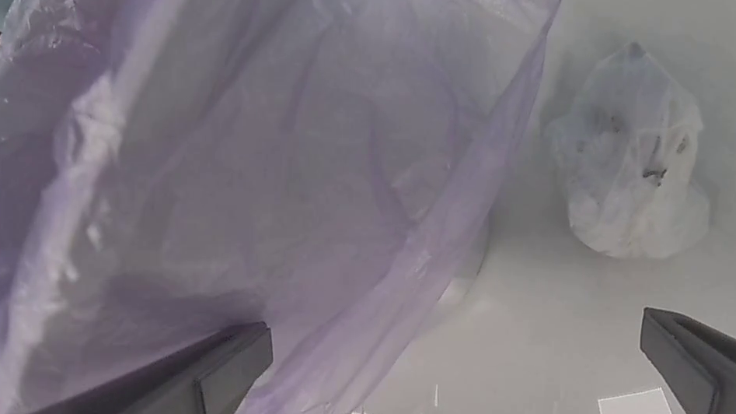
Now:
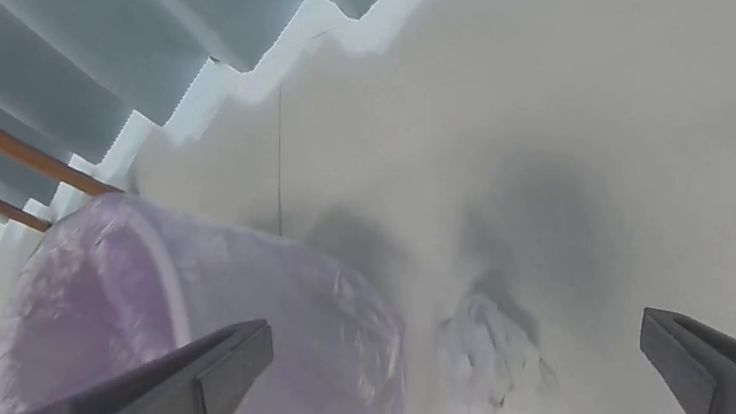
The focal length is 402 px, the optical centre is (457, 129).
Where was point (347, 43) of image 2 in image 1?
out of view
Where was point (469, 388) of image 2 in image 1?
[607, 170]
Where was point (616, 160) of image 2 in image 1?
out of view
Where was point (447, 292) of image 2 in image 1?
[554, 90]
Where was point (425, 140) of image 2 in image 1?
out of view
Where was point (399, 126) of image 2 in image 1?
out of view
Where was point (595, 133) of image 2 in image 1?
out of view
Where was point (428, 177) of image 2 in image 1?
out of view
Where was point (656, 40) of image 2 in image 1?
out of view
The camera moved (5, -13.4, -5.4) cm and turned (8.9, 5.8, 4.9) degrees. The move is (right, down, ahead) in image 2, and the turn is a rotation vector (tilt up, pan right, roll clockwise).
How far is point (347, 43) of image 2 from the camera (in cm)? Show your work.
Match in image 1: out of view, so can't triangulate
Estimated depth ≈ 56.2 cm
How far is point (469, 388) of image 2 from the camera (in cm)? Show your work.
Match in image 1: (607, 170)
Lens distortion: too large to triangulate
Estimated depth ≈ 25.0 cm
